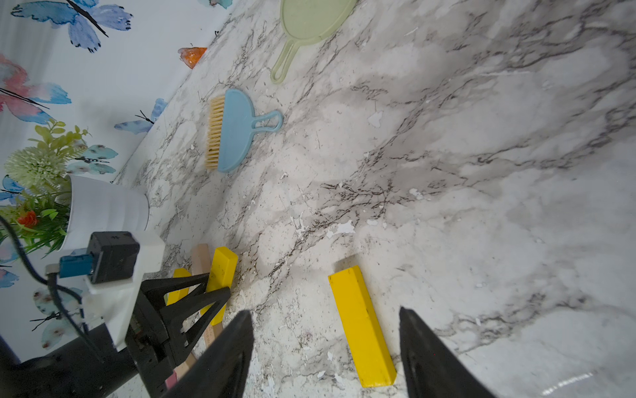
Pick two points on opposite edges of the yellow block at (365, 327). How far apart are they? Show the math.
Actual size ≈ 3.2 cm
Edge pixels: (345, 334), (378, 323)
Size in the image = √((378 - 345)² + (334 - 323)²) = 35 px
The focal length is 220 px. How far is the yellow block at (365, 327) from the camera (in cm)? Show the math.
Distance = focal length · actual size / size in the image = 220 · 3.2 / 35 = 20.1 cm
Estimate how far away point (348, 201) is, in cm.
23.3
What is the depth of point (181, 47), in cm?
43.0
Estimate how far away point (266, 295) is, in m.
0.279
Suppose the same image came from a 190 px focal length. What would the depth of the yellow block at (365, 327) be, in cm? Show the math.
Distance = focal length · actual size / size in the image = 190 · 3.2 / 35 = 17.4 cm
